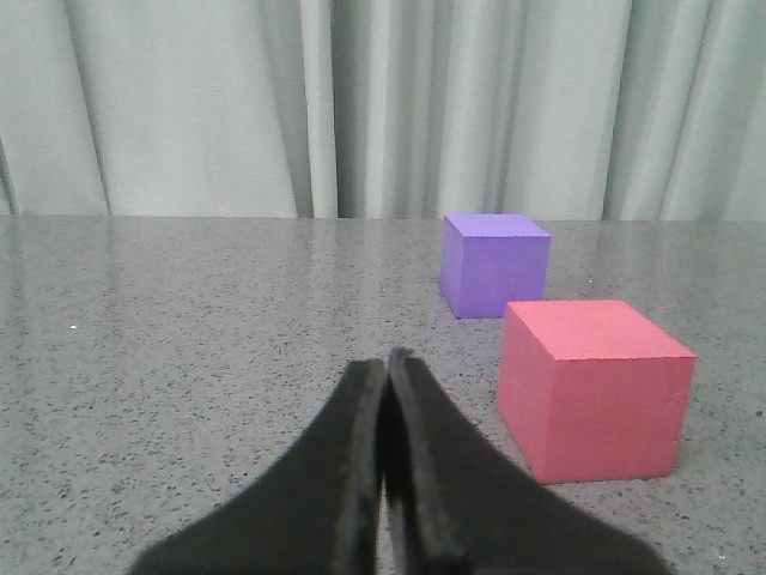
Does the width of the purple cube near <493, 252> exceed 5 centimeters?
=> yes
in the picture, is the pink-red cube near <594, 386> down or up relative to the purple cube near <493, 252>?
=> down
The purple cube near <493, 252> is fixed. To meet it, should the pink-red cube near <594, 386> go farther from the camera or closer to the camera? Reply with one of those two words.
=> farther
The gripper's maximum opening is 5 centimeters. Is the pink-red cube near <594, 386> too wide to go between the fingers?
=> yes
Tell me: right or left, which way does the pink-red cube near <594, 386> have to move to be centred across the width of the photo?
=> left
